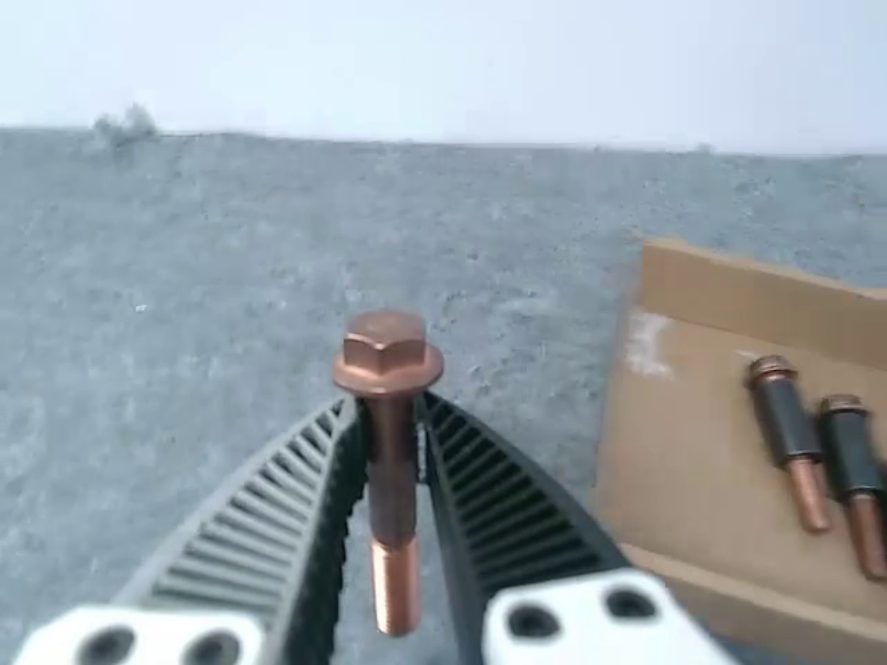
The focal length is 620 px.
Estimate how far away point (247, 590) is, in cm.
8.0
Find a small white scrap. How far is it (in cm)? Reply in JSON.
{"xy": [645, 326], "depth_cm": 28.5}
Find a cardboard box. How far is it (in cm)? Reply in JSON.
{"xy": [690, 495], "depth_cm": 24.4}
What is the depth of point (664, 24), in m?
0.362
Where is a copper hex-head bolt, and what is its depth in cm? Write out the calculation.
Pixel: (786, 426)
Edge pixels: (764, 356), (822, 530)
Apparent size = √((822 − 764)² + (530 − 356)²) = 183 px
Real size ≈ 7.4 cm
Depth = focal length × real size / apparent size = 620 × 7.4 / 183 = 25.1 cm
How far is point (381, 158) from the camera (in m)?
0.402
